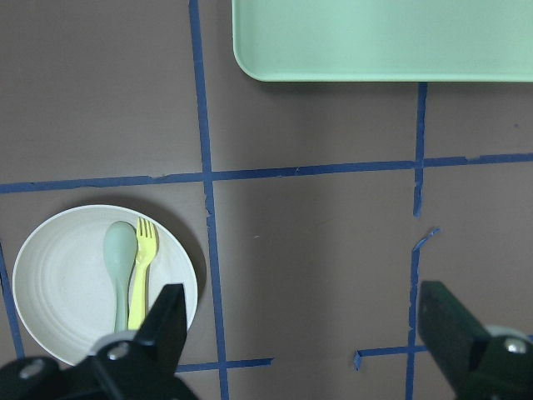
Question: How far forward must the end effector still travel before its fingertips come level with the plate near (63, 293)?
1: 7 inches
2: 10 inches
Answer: 2

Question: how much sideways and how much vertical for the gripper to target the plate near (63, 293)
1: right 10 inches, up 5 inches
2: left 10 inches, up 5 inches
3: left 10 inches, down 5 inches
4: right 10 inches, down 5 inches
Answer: 3

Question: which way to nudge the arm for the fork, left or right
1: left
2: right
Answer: 1

